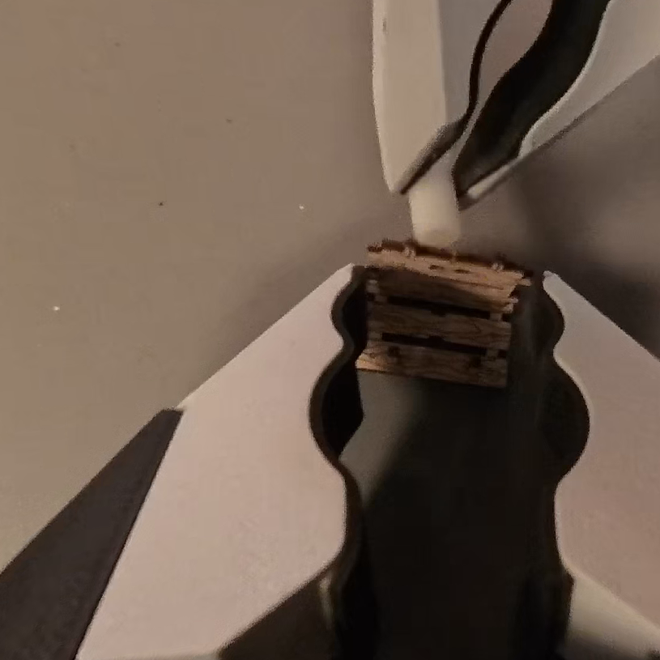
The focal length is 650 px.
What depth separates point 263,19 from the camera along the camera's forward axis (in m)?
0.179

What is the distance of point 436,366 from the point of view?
145 millimetres

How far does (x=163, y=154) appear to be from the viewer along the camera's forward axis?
0.168 meters

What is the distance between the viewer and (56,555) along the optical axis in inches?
3.14

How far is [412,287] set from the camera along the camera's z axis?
0.464ft

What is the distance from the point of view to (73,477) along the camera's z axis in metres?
0.146

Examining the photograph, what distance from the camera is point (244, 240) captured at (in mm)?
160

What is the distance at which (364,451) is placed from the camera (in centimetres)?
14.4
